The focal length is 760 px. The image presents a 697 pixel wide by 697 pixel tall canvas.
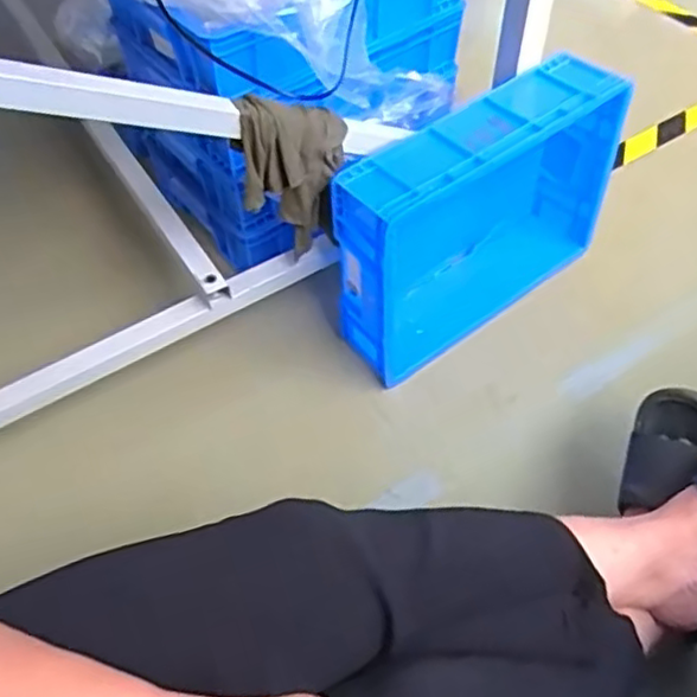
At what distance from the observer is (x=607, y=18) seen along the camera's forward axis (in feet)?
5.161

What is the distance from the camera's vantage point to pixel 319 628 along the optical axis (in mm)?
531

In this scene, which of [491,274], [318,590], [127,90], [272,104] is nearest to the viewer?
[318,590]

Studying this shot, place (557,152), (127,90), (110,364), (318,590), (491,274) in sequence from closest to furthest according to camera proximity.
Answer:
(318,590)
(127,90)
(110,364)
(557,152)
(491,274)

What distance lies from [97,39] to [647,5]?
1091mm

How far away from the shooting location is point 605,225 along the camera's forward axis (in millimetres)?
1193

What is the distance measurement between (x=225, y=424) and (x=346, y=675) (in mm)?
549

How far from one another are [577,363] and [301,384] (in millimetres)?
384

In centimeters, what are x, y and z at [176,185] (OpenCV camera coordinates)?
(-27.7, -26.2, 119.1)

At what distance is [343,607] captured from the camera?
541 mm

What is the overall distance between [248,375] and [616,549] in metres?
0.540

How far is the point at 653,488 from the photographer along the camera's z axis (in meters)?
0.789

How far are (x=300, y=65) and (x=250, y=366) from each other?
0.409m

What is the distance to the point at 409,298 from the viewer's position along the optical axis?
1.108m

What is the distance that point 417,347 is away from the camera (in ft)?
3.424

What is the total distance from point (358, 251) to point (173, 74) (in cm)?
33.7

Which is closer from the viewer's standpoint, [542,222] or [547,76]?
[547,76]

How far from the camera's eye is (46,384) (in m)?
0.866

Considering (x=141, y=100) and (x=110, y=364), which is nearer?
(x=141, y=100)

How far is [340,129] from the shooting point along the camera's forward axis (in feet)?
2.770

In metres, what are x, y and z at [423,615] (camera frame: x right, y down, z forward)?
(0.053, 0.189, 0.559)

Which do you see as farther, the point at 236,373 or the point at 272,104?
the point at 236,373

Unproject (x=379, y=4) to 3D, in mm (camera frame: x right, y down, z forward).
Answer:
(39, -423, 908)
